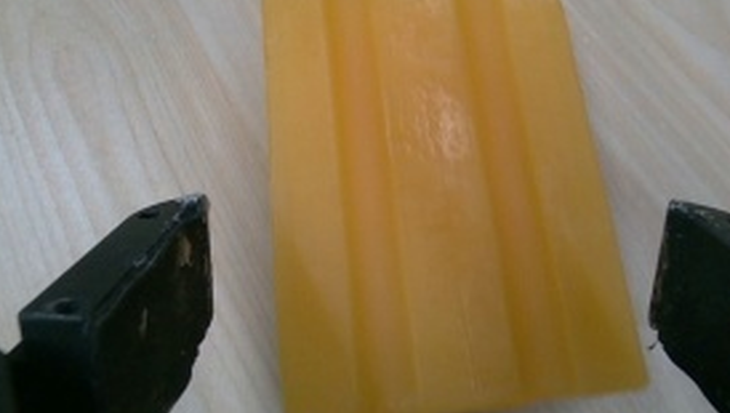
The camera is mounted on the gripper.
- straight-line distance the surface at <214, 329> to the surface at <382, 3>: 9.0 cm
- distant one of the surface at <1, 238>, the surface at <555, 49>: the surface at <1, 238>
- the surface at <598, 278> depth (from camera): 12.0 cm
- the surface at <353, 27> depth: 13.3 cm
